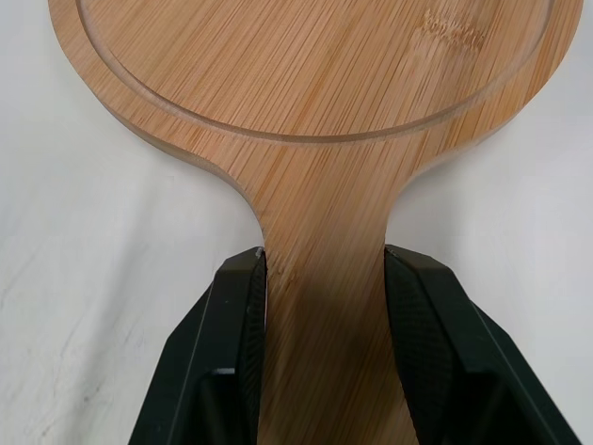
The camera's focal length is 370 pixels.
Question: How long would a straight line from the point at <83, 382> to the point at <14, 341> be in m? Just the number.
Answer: 0.025

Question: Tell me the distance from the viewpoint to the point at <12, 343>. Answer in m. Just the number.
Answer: 0.110

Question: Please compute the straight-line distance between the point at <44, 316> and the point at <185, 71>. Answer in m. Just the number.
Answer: 0.089

